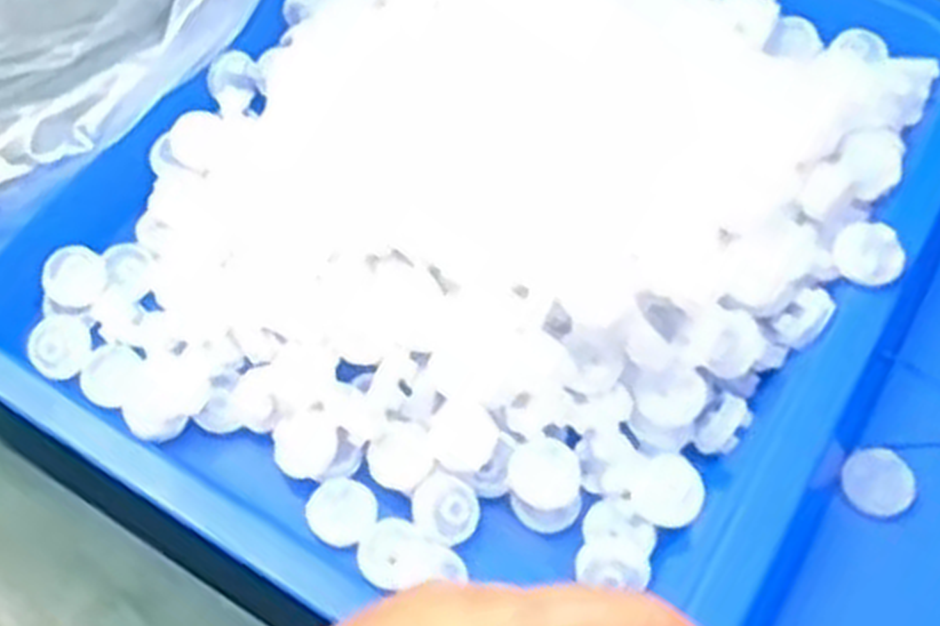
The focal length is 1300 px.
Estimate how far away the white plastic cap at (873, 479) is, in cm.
40.2
